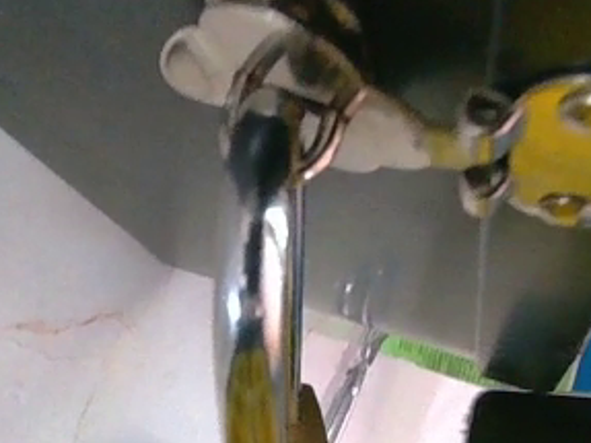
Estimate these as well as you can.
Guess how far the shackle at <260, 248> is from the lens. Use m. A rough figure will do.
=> About 0.06 m.
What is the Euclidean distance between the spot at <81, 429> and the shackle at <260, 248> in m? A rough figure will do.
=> About 0.12 m.
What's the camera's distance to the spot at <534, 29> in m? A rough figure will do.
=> About 0.05 m.
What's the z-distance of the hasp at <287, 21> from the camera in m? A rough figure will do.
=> About 0.06 m.
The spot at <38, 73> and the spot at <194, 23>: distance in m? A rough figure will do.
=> About 0.03 m.
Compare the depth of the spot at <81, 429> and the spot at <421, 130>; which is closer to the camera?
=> The spot at <421, 130>.
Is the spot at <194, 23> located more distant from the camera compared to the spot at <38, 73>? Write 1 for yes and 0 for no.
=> 0
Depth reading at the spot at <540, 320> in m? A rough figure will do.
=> About 0.12 m.
